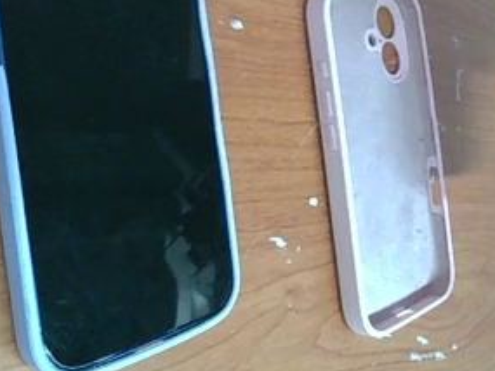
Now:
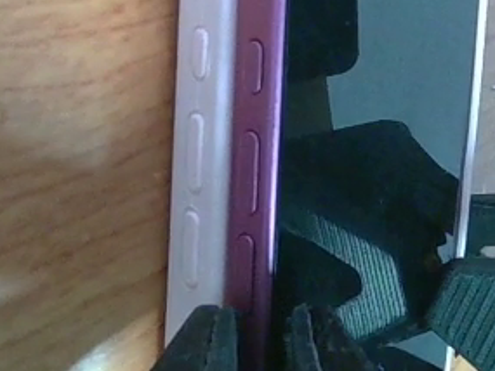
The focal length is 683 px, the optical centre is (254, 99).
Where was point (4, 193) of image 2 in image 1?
[242, 66]
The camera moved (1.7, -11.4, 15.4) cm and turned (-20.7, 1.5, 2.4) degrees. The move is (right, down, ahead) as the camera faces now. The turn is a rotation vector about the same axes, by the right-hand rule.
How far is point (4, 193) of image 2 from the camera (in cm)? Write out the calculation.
In image 1: (242, 66)
Lens distortion: small
With the camera's turn undone = (242, 66) rotated by (20.7, -1.5, -2.4) degrees = (215, -197)
Shift in y = -197 - 193 = -390 px
Pixels from centre = -197 - 99 = -296 px
Depth = (focal length * move down - pixels from centre * move ahead) / shift = (683 * (-11.4) - (-296) * 15.4) / (-390) = (-7786.2 - (-4558.4)) / (-390) = -3227.8 / (-390) = 8.3 cm
